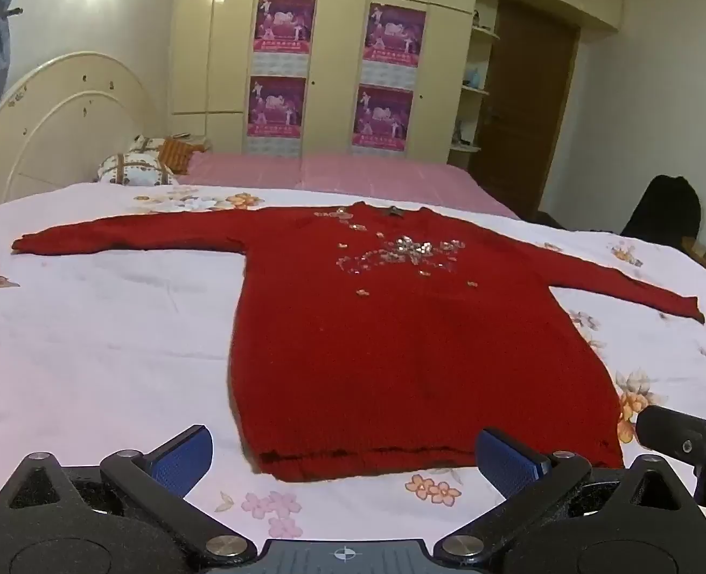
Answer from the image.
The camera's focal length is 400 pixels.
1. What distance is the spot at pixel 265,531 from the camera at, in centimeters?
22.3 centimeters.
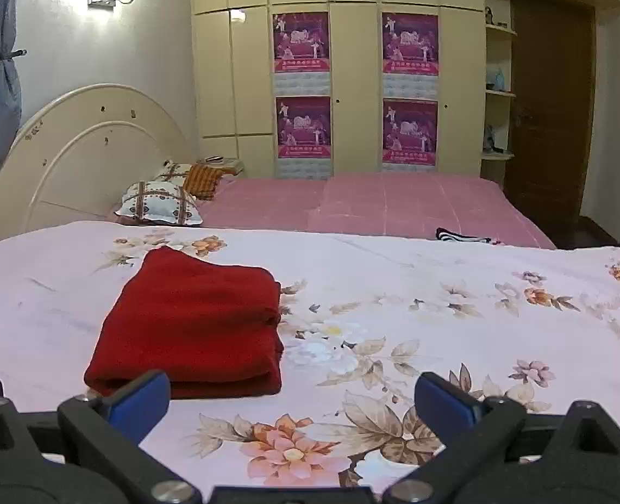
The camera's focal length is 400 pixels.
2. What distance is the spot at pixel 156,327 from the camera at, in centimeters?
43.8 centimeters.
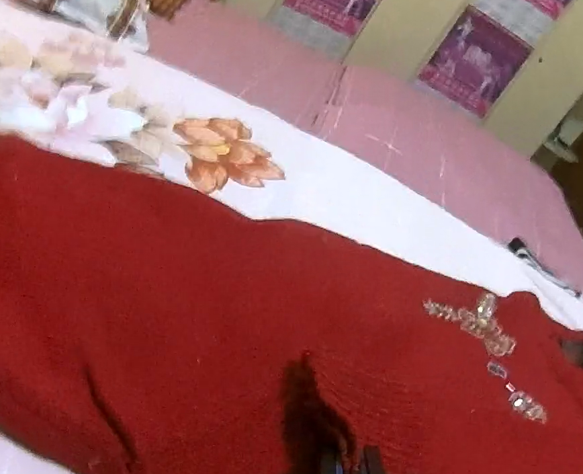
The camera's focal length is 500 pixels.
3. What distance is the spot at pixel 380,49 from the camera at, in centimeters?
230.2 centimeters.
